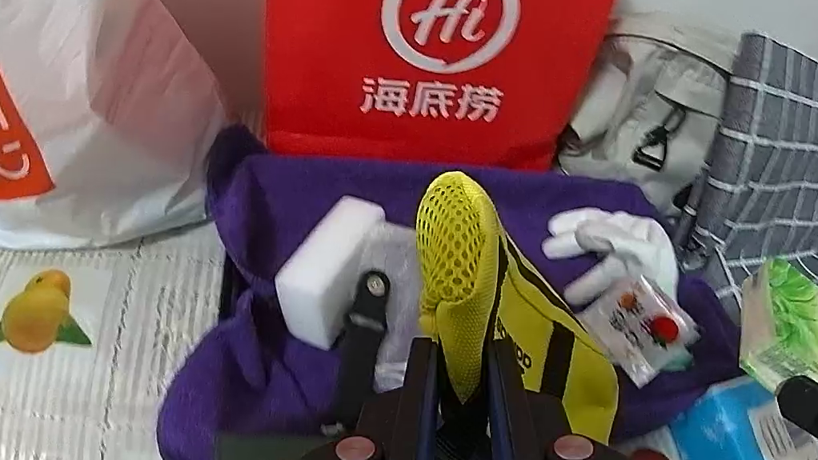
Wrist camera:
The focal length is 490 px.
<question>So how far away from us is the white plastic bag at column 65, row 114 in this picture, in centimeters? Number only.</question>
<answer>17.7</answer>
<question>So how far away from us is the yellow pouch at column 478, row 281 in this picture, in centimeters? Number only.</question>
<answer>11.3</answer>
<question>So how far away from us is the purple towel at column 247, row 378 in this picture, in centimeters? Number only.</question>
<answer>23.8</answer>
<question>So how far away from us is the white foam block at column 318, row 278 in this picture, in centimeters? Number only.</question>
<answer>25.2</answer>
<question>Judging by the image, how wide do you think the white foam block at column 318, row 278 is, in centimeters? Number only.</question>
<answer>3.8</answer>
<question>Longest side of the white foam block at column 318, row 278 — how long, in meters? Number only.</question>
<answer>0.089</answer>
